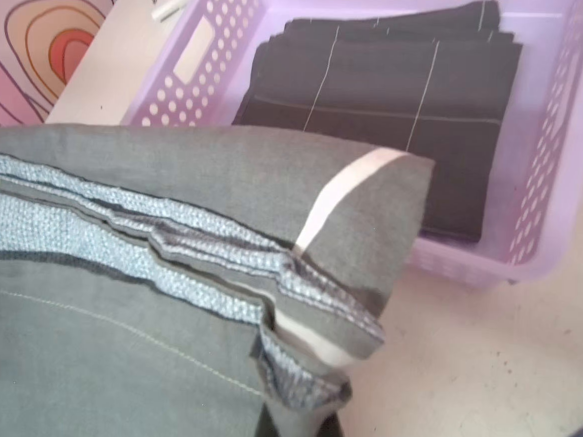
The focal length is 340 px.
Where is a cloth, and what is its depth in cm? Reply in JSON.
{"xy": [403, 82], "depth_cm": 29.9}
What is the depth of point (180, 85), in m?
0.353
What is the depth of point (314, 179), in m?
0.105
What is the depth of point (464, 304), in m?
0.244
